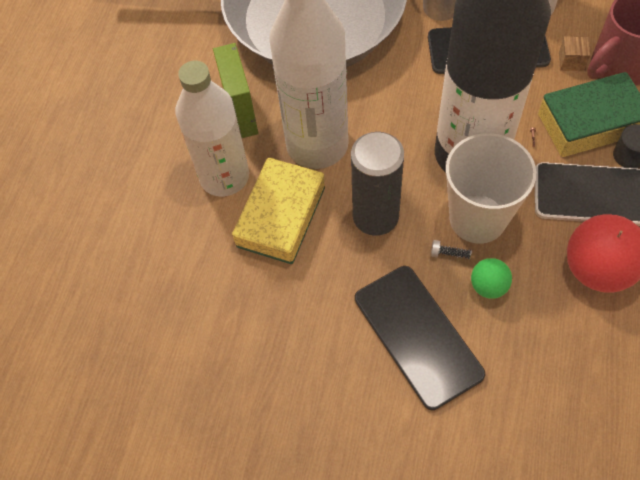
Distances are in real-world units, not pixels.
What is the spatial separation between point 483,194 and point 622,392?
0.853 ft

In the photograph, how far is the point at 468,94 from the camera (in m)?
0.765

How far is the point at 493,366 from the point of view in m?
0.793

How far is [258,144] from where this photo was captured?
937 millimetres

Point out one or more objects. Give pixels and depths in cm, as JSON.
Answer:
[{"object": "bottle", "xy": [211, 131], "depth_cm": 79.3}, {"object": "box", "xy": [236, 87], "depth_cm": 87.5}]

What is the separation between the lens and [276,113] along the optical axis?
0.958 meters

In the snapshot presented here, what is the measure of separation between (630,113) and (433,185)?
24.0 centimetres

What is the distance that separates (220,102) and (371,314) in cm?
27.2

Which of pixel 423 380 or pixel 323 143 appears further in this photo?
pixel 323 143

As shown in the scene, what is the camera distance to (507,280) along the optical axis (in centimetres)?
79.9

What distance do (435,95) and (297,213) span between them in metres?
0.250

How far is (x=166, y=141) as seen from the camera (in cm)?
94.6

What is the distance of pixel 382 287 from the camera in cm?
83.2

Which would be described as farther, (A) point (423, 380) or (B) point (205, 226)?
(B) point (205, 226)

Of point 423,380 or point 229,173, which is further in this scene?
point 229,173

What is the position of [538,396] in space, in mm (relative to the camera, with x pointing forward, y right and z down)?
(776, 221, 158)

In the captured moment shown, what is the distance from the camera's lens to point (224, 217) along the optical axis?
0.892 metres

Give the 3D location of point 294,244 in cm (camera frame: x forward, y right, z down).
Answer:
(83.7, -2.8, 0.5)
